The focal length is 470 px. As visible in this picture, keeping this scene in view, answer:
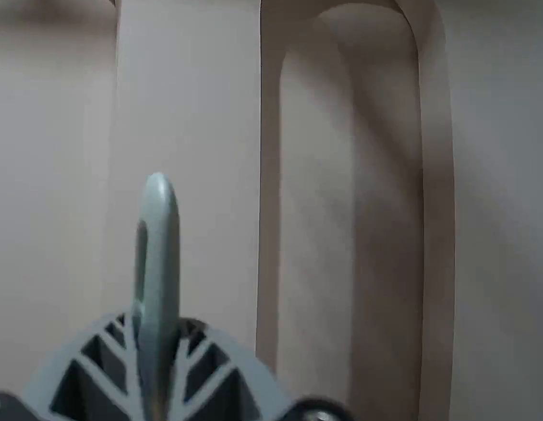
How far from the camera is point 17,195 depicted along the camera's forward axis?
1.483 meters

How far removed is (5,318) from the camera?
144.9cm

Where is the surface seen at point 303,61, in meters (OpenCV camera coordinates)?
(0.148, -0.602, 1.930)

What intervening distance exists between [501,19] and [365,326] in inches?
56.61

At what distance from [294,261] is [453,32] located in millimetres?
1136

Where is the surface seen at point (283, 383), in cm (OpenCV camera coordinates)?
(6.0, 65.7, 181.7)

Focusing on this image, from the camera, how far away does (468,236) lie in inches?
75.68

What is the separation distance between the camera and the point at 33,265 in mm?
1492

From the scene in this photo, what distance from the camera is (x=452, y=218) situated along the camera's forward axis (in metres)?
1.913

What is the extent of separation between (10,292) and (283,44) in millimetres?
1416

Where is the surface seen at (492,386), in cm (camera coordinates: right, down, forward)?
(89.0, 69.0, 194.0)

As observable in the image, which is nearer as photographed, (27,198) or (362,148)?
(27,198)

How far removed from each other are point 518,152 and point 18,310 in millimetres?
2060

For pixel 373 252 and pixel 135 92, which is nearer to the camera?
pixel 135 92

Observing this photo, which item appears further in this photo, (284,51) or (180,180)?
(284,51)

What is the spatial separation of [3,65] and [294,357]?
1540 mm

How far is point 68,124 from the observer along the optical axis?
156.1 centimetres

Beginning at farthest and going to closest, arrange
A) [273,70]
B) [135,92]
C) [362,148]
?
[362,148] → [273,70] → [135,92]

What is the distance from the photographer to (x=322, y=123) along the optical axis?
194.4 centimetres

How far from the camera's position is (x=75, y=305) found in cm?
154.0

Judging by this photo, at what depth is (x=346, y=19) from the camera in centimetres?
201.8

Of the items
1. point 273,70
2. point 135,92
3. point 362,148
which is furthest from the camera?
point 362,148

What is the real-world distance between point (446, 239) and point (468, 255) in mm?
97
